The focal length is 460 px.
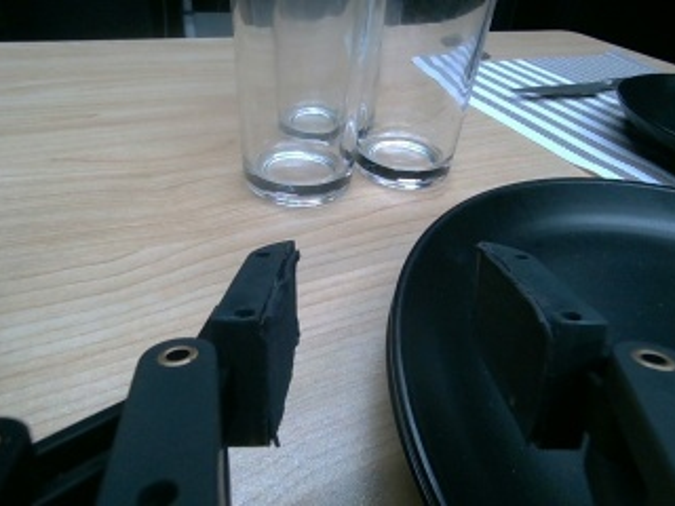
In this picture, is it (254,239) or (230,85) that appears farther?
(230,85)

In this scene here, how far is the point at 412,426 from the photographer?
3.85 inches

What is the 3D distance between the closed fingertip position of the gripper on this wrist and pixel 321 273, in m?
0.08

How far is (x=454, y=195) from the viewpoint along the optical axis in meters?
0.25

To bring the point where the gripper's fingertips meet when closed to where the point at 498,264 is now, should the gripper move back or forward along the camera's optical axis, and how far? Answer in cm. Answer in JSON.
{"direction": "back", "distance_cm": 2.5}

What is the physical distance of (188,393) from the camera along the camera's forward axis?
0.06 meters

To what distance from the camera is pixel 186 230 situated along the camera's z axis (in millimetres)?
207

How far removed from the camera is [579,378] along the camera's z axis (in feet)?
0.23

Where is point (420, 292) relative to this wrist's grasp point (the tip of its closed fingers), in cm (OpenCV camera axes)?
(1.4, 0.4, 2.4)

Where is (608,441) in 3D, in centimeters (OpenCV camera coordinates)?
(3.9, 2.7, 6.5)

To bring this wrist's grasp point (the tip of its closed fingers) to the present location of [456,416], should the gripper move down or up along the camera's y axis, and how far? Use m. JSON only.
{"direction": "down", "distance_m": 0.036}

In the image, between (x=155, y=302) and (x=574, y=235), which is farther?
(x=574, y=235)

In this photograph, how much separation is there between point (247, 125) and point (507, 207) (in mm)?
121

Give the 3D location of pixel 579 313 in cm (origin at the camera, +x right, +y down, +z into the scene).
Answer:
(3.8, 1.0, 7.2)

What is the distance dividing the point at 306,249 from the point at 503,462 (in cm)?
11.6

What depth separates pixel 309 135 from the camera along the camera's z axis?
20.7cm

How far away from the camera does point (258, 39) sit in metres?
0.18

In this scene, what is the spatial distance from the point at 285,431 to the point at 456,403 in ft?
0.17

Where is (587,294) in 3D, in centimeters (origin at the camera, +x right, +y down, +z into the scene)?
(9.9, 1.6, 18.0)

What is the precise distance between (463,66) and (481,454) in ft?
0.57

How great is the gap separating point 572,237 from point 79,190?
0.23 meters

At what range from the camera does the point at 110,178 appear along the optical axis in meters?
0.24

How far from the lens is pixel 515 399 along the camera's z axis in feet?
0.26

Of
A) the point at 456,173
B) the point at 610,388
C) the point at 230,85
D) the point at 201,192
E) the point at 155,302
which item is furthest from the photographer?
the point at 230,85

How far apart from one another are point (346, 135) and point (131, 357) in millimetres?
133

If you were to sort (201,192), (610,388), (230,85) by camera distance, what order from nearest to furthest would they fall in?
(610,388), (201,192), (230,85)

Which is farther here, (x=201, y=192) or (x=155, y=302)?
(x=201, y=192)
